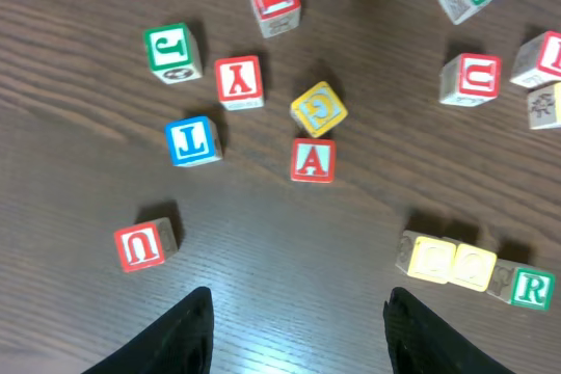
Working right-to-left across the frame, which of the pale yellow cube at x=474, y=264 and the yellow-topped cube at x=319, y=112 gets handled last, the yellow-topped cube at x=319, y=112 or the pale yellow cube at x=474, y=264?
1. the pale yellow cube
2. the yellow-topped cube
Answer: 2.
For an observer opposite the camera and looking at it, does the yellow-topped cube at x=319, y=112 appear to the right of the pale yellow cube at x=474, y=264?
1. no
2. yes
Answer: 2.
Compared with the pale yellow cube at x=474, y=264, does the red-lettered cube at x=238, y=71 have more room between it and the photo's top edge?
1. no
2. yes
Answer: 1.
